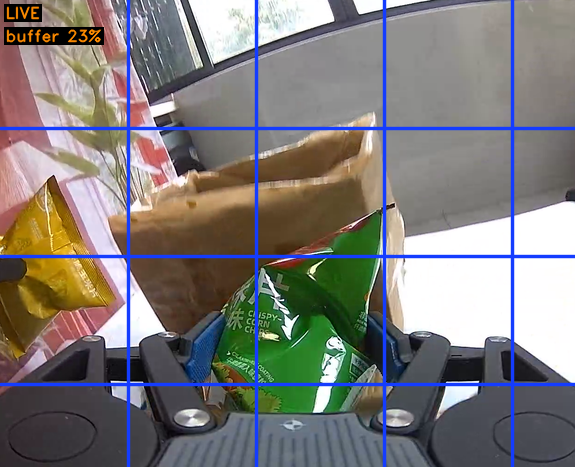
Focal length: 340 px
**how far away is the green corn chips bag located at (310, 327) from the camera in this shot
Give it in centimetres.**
It's 11.4 cm away.

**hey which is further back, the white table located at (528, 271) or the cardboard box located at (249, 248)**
The farther one is the white table.

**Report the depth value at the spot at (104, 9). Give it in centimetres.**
It's roughly 76.5 cm from the lens.

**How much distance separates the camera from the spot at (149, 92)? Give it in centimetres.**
It's 172.0 cm away.

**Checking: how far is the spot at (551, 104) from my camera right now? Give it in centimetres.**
124.5 cm or so.

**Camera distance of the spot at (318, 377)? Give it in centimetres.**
The depth is 10.1 cm.

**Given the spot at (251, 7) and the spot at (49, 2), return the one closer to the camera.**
The spot at (49, 2).

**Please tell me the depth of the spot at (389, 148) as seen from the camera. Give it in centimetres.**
Roughly 153.0 cm from the viewpoint.

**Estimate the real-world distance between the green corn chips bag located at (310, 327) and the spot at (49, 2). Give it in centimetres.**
Just about 100.3 cm.

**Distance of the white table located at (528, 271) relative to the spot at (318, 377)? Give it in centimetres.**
Around 40.9 cm.

